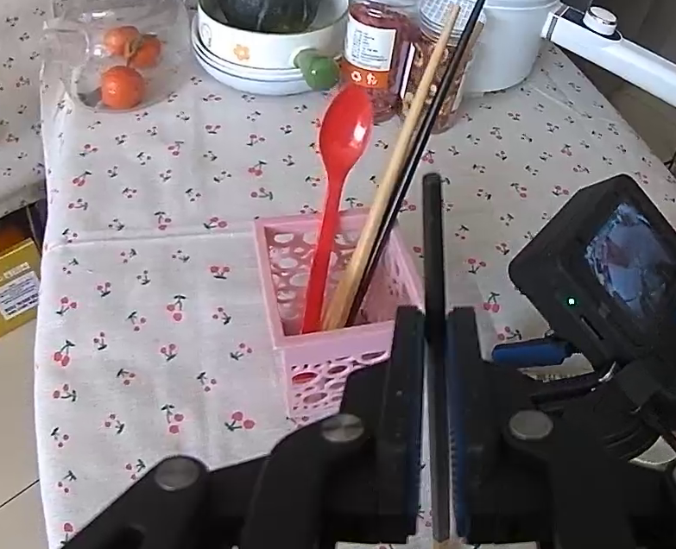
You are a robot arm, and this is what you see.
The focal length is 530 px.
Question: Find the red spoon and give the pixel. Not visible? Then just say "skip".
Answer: x=343, y=148

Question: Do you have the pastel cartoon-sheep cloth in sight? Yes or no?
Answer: no

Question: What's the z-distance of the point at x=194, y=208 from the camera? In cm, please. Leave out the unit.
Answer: 39.8

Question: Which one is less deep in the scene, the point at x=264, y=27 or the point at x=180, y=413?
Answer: point at x=180, y=413

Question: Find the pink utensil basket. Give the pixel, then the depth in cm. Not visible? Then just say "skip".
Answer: x=332, y=337, 23.8cm

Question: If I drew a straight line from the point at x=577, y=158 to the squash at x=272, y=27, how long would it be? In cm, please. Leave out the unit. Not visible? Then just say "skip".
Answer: 32.5

